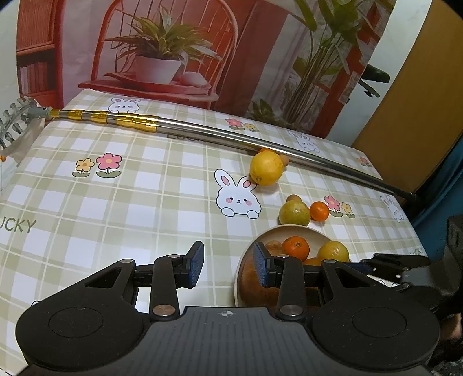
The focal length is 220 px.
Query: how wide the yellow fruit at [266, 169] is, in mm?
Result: 57
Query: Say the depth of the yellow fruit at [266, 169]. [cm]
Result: 33.3
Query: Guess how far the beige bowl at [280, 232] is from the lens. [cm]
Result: 28.0
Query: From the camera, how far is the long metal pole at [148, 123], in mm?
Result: 357
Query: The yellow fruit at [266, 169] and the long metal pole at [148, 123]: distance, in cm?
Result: 22.3
